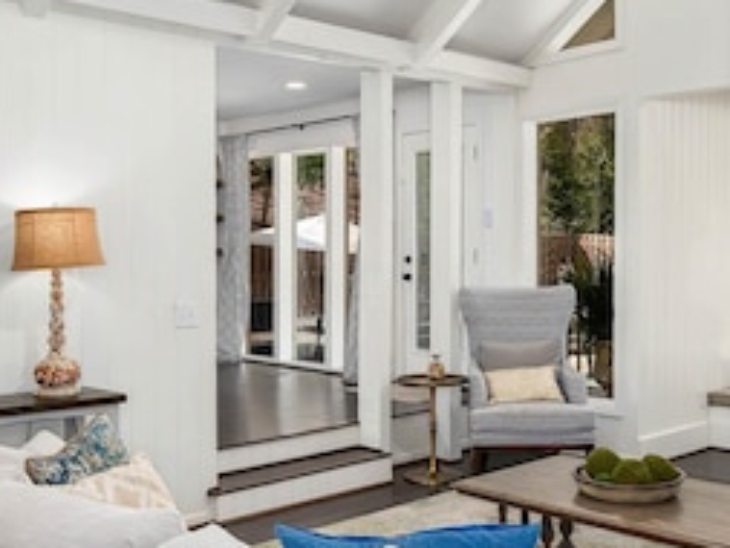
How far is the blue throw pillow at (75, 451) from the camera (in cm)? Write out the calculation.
Endpoints: (25, 473), (120, 435)
Actual size ≈ 29.5 cm
Apparent size = √((120 - 25)² + (473 - 435)²) = 102 px
Focal length ≈ 940 px
Depth = focal length · actual size / apparent size = 940 · 29.5 / 102 = 271.9 cm
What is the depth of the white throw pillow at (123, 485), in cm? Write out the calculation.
Endpoints: (69, 488), (173, 497)
Actual size ≈ 29.1 cm
Apparent size = √((173 - 69)² + (497 - 488)²) = 104 px
Depth = focal length · actual size / apparent size = 940 · 29.1 / 104 = 263.0 cm
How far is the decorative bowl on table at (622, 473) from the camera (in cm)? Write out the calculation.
Endpoints: (575, 471), (682, 485)
Actual size ≈ 39.0 cm
Apparent size = √((682 - 575)² + (485 - 471)²) = 108 px
Depth = focal length · actual size / apparent size = 940 · 39.0 / 108 = 339.4 cm
